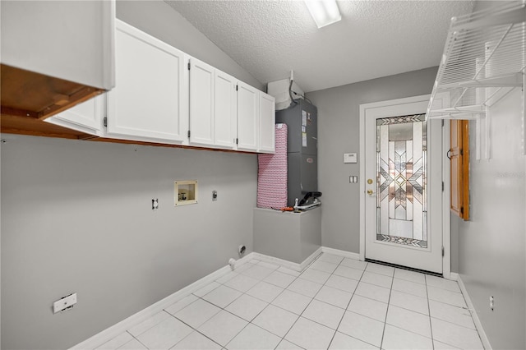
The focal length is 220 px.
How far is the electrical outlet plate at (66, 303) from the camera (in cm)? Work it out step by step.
Opposite edges: (52, 308), (77, 298)
Real size ≈ 18.4 cm
Size in the image = √((77 - 52)² + (308 - 298)²) = 27 px
Distance = focal length · real size / size in the image = 220 · 18.4 / 27 = 149.9 cm
